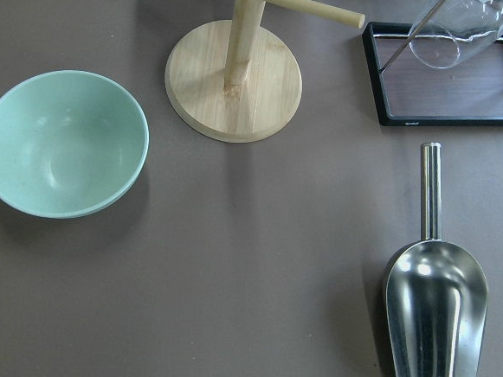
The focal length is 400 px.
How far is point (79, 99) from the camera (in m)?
0.368
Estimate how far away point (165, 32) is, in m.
0.451
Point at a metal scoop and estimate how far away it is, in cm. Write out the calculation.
Pixel: (435, 285)
Edge pixels: (392, 259), (474, 259)
Span in the image = 474 - 392 = 82 px
Real span ~ 7.5 cm
Depth = focal length * real span / span in the image = 400 * 7.5 / 82 = 36.6 cm
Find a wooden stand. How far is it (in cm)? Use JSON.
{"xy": [233, 79], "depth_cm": 41.6}
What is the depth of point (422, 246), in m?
0.363
